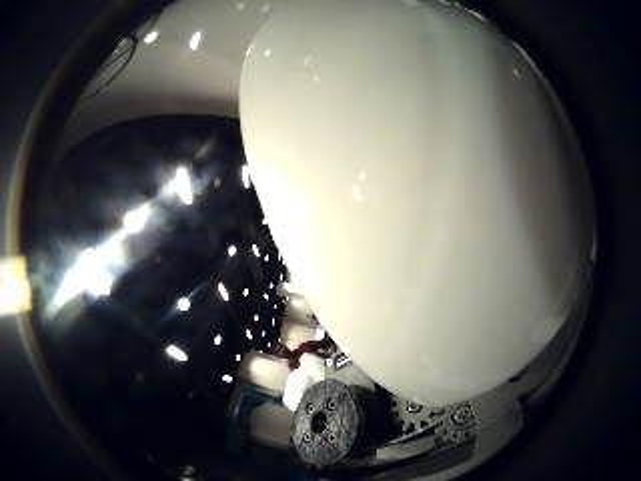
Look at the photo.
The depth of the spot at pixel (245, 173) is 145.7 in.
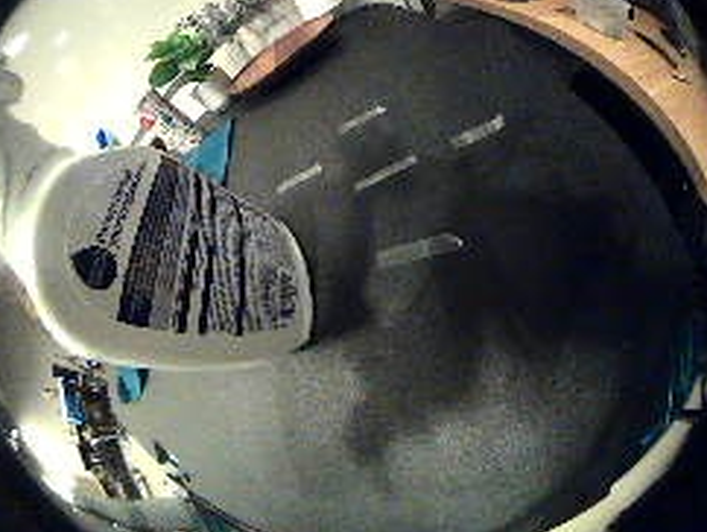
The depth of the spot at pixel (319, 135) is 7.6 in.
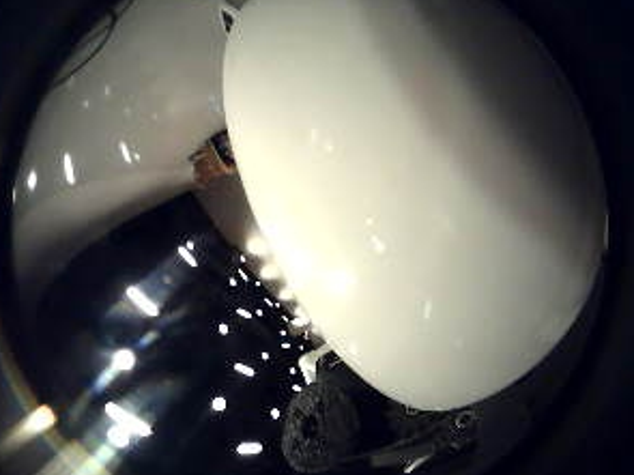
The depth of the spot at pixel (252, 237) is 232.5 in.
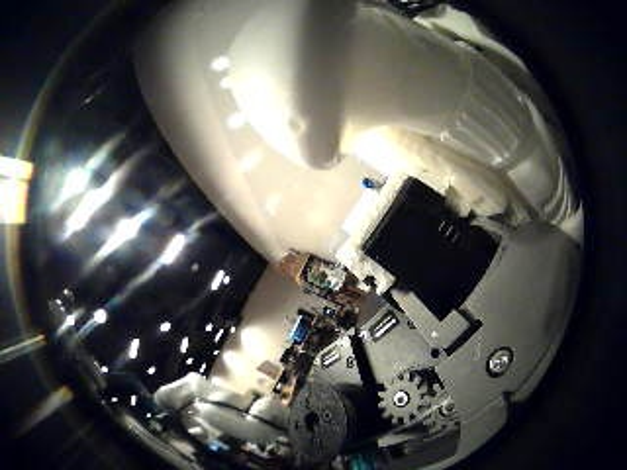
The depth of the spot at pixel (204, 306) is 142.0 in.
